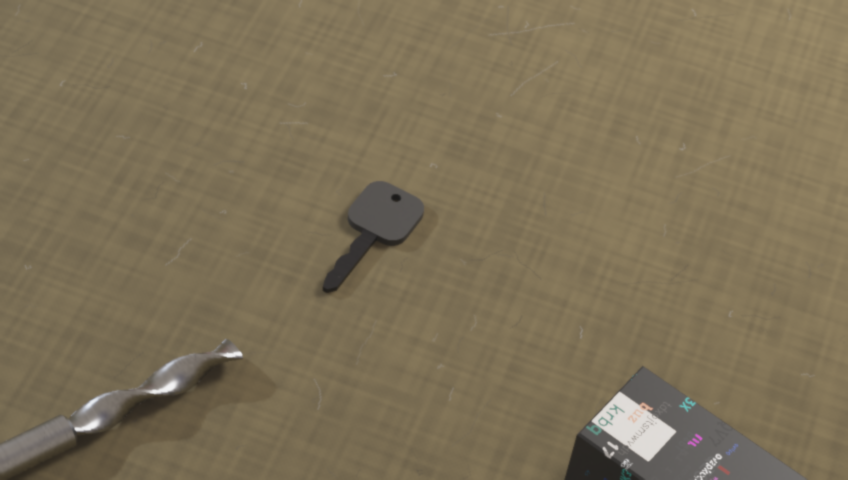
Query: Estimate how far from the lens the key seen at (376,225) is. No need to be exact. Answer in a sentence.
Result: It's about 77 centimeters away.
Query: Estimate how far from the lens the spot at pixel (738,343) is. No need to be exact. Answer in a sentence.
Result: It's about 76 centimeters away.
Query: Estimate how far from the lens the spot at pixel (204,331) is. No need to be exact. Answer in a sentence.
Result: It's about 74 centimeters away.
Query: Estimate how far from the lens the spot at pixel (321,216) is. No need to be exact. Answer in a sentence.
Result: It's about 77 centimeters away.
